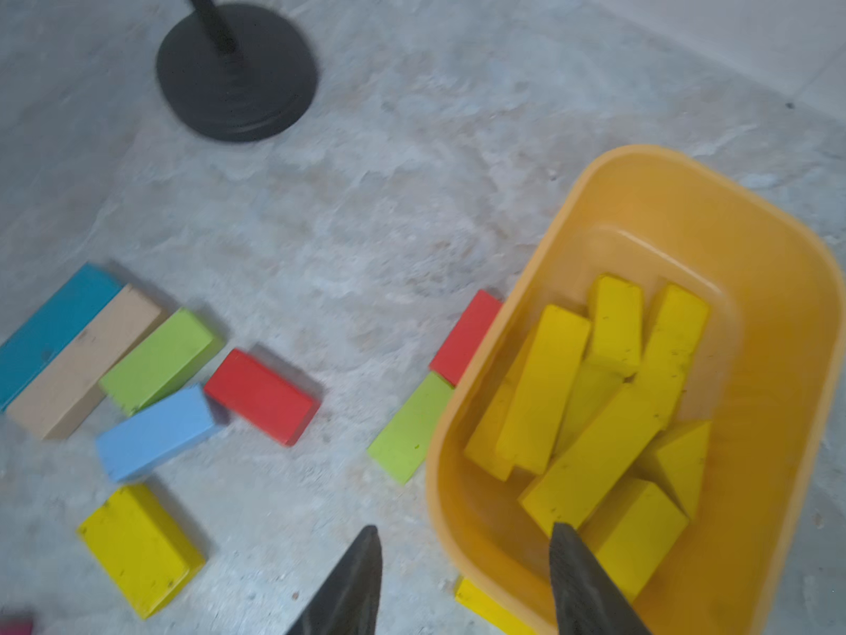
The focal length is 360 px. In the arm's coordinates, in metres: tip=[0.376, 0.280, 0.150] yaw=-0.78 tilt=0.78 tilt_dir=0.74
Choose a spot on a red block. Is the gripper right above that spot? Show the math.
Red block: pixel (242, 387)
Spot straight below the gripper: (456, 495)
Gap right in the picture ≈ -0.131 m
Gap up in the picture ≈ 0.056 m
Picture right, in the arm's axes = (cos(yaw), sin(yaw)) = (cos(-0.78), sin(-0.78)) = (0.711, -0.703)
Picture up, in the arm's axes = (-sin(yaw), cos(yaw)) = (0.703, 0.711)
Move = gap right × picture right + gap up × picture up = -0.131 × (0.711, -0.703) + 0.056 × (0.703, 0.711) = (-0.054, 0.132) m
Target = tip + move = (0.376, 0.280) + (-0.054, 0.132) = (0.322, 0.412) m
Distance to move = √((-0.054)² + 0.132²) = 0.143 m
Lined up (within 0.02 m)? 0.143 ≥ 0.02, so no
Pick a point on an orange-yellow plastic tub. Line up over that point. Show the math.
Orange-yellow plastic tub: pixel (655, 221)
Spot straight below the gripper: (456, 495)
Gap right in the picture ≈ 0.137 m
Gap up in the picture ≈ 0.169 m
Picture right, in the arm's axes = (cos(yaw), sin(yaw)) = (cos(-0.78), sin(-0.78)) = (0.711, -0.703)
Picture up, in the arm's axes = (-sin(yaw), cos(yaw)) = (0.703, 0.711)
Move = gap right × picture right + gap up × picture up = 0.137 × (0.711, -0.703) + 0.169 × (0.703, 0.711) = (0.216, 0.024) m
Target = tip + move = (0.376, 0.280) + (0.216, 0.024) = (0.592, 0.304) m
Distance to move = √(0.216² + 0.024²) = 0.217 m
Already lined up (within 0.02 m)? 0.217 ≥ 0.02, so no
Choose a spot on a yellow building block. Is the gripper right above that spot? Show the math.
Yellow building block: pixel (133, 536)
Spot straight below the gripper: (456, 495)
Gap right in the picture ≈ -0.177 m
Gap up in the picture ≈ -0.020 m
Picture right, in the arm's axes = (cos(yaw), sin(yaw)) = (cos(-0.78), sin(-0.78)) = (0.711, -0.703)
Picture up, in the arm's axes = (-sin(yaw), cos(yaw)) = (0.703, 0.711)
Move = gap right × picture right + gap up × picture up = -0.177 × (0.711, -0.703) + (-0.020) × (0.703, 0.711) = (-0.140, 0.110) m
Target = tip + move = (0.376, 0.280) + (-0.140, 0.110) = (0.236, 0.390) m
Distance to move = √((-0.140)² + 0.110²) = 0.178 m
Lined up (within 0.02 m)? 0.178 ≥ 0.02, so no
